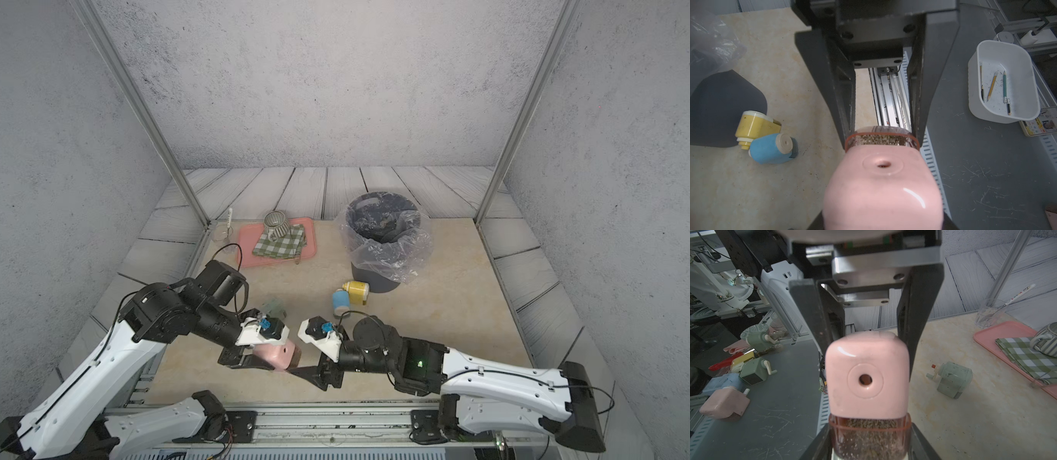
The camera sees the sharpener at (880, 189) at a depth of 5.2 cm.
Along the camera's viewing axis, the surface at (778, 47) is 44.4 cm out.
Straight-line distance, the sharpener at (880, 189) to the surface at (888, 19): 7.6 cm.
The distance between the camera and the surface at (959, 85) comes out to 41.8 cm.
Between the surface at (780, 115) and the surface at (888, 19), the more distant from the lens is the surface at (780, 115).
In this image, the depth of the surface at (921, 76) is roughly 7.7 cm.
The estimated depth of the surface at (811, 138) from the camera is 36.5 cm.
